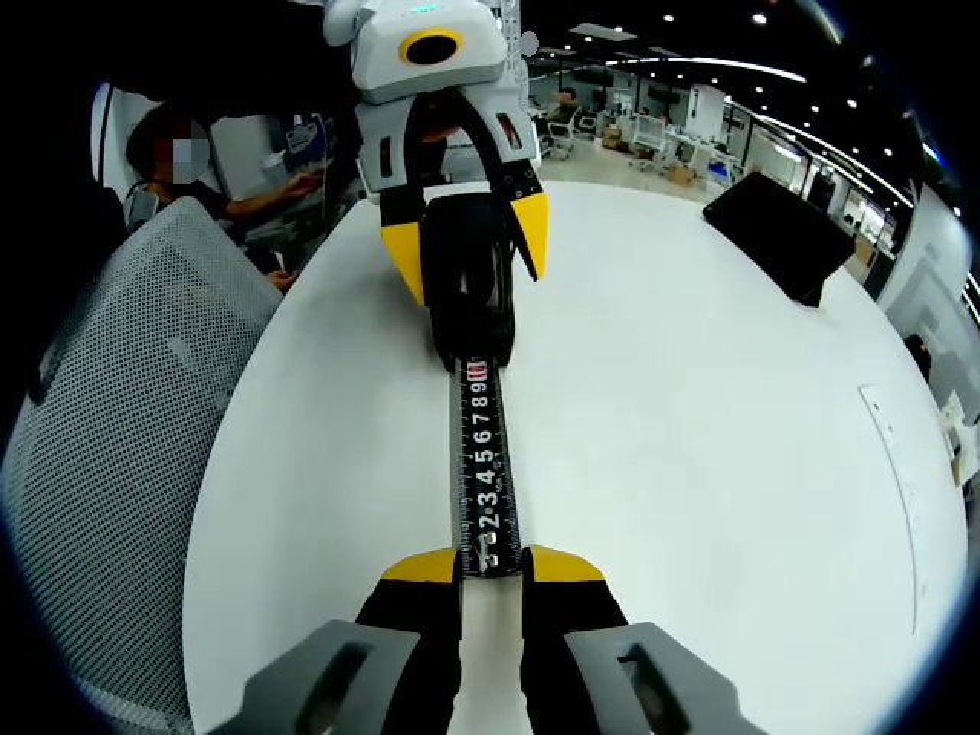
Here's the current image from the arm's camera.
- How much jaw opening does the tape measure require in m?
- 0.024 m
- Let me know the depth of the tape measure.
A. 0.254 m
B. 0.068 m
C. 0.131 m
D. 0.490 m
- C. 0.131 m
